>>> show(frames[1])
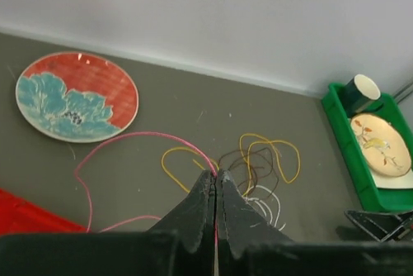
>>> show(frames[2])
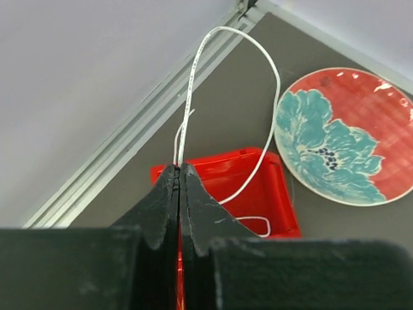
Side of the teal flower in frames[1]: left.
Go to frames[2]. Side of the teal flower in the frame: right.
